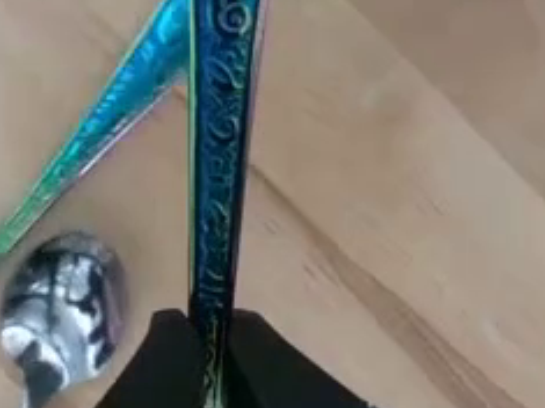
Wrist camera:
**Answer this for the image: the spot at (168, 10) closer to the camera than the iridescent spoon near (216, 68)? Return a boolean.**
False

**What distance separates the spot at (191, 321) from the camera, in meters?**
Around 0.102 meters.

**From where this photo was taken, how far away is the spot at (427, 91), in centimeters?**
Roughly 21.0 centimeters from the viewpoint.

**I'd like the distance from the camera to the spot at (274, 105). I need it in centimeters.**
Close to 20.7 centimeters.

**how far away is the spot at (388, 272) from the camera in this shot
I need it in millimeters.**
That's 220 millimeters.

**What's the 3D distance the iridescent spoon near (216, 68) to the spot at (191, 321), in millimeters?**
Estimated: 34 millimeters.

